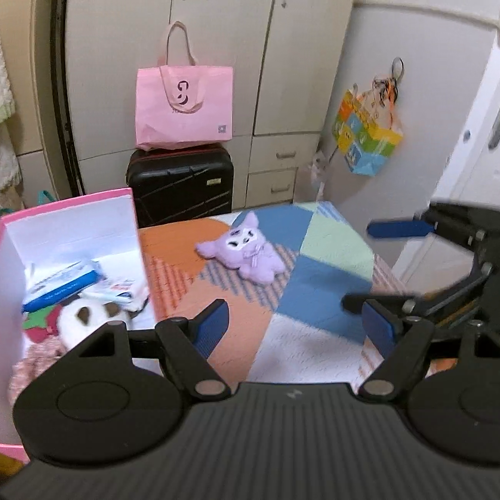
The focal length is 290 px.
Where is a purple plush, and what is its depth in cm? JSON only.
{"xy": [243, 249], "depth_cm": 38.7}
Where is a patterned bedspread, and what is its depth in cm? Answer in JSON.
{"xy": [290, 330], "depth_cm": 34.5}
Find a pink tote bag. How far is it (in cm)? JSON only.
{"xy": [183, 105], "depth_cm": 77.5}
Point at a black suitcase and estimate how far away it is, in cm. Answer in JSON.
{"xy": [181, 184], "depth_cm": 84.0}
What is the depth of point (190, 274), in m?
0.377
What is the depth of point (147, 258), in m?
0.380
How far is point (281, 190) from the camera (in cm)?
139.2
